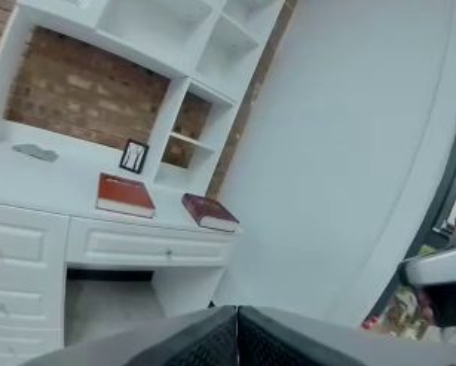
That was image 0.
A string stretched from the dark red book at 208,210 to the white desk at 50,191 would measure 51.8 cm.
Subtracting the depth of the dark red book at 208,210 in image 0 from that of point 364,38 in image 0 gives 12.7 cm.
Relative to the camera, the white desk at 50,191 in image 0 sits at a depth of 54.6 cm.
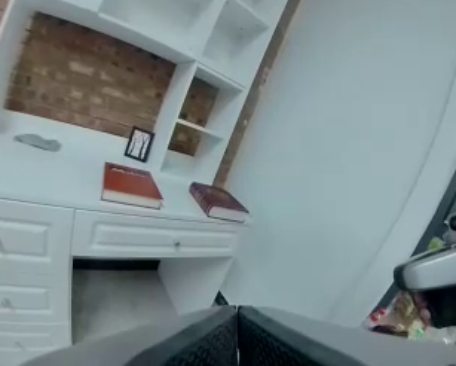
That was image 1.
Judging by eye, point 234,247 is 85.8 cm from the camera.
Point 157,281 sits 134.4 cm from the camera.
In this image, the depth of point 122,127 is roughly 108.3 cm.
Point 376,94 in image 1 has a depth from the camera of 85.0 cm.
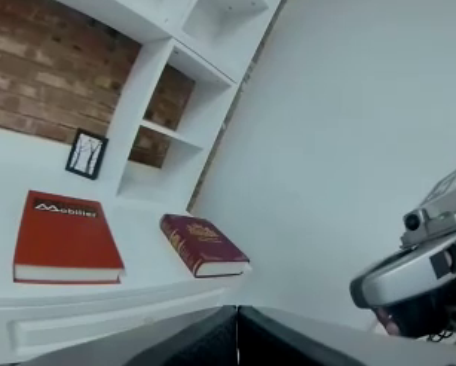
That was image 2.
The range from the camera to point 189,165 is 84.2 cm.
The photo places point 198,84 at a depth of 90.0 cm.
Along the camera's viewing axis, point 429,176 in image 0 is 65.7 cm out.
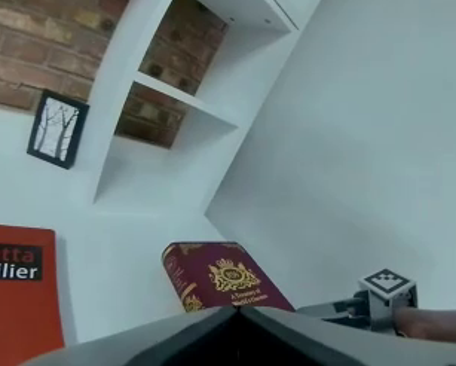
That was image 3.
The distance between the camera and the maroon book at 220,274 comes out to 33.2 cm.
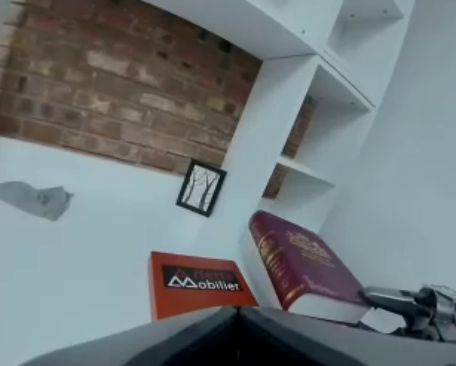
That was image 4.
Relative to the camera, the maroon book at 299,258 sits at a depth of 31.0 cm.
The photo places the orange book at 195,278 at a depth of 34.5 cm.
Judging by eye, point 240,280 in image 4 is 38.4 cm from the camera.
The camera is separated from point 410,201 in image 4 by 70.0 cm.
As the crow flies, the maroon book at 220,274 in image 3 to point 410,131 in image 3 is 64.0 cm.
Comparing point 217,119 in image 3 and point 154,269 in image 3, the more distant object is point 217,119 in image 3.
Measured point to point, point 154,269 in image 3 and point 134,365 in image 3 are 30.8 cm apart.
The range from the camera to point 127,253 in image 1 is 61.8 cm.
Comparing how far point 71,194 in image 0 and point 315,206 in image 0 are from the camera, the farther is point 315,206 in image 0.
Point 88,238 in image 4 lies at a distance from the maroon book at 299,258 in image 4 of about 37.7 cm.
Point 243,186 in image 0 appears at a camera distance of 141.2 cm.
